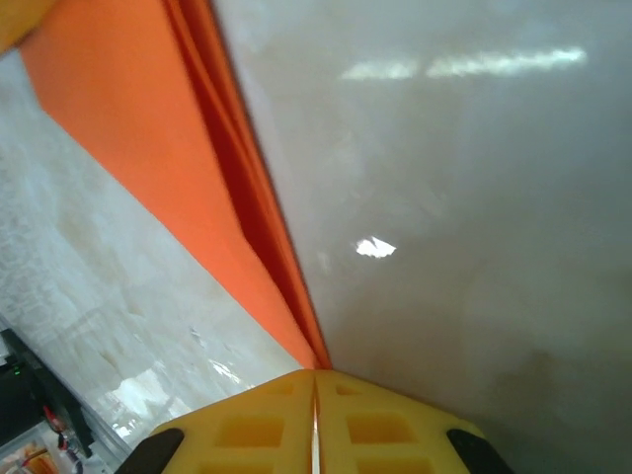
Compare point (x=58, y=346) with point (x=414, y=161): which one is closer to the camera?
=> Point (x=414, y=161) sits closer.
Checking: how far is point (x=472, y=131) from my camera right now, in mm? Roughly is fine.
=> It's 50mm away.
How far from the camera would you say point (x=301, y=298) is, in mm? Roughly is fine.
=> It's 83mm away.
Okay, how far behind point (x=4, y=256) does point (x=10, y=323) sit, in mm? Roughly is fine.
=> Depth difference is 105mm.
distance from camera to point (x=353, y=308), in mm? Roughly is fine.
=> 76mm or so.
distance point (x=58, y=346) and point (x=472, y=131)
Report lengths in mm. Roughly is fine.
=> About 325mm, straight-line.
